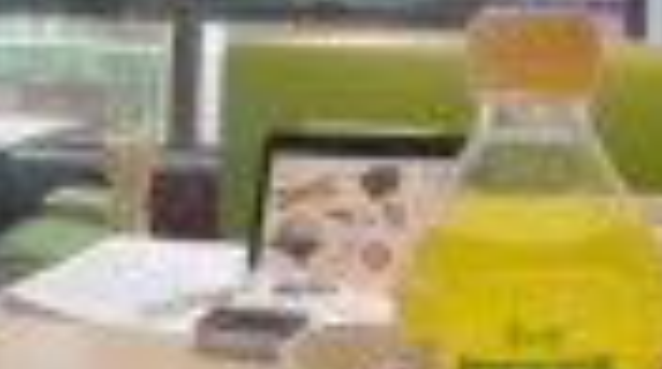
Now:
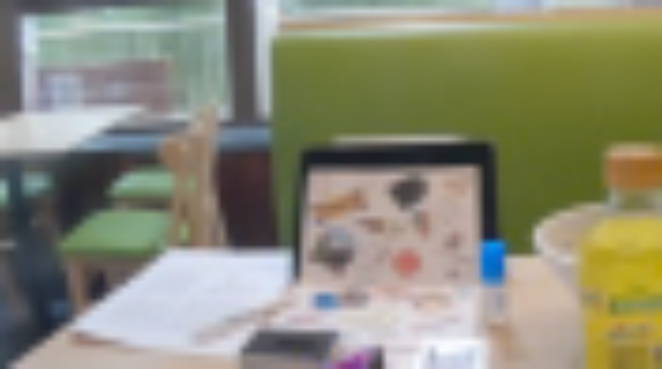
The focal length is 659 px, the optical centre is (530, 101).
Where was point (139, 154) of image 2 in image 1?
[73, 168]
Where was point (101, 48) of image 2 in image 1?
[43, 63]
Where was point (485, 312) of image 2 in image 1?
hidden
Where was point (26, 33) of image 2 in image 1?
out of view
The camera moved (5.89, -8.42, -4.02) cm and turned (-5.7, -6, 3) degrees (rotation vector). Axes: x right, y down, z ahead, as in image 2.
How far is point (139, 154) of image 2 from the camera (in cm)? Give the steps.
Same point in image 1: (73, 168)
Lens distortion: too large to triangulate
Estimated depth: about 269.1 cm
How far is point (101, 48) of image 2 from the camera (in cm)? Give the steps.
Same point in image 1: (43, 63)
Lens distortion: too large to triangulate
Estimated depth: about 282.4 cm
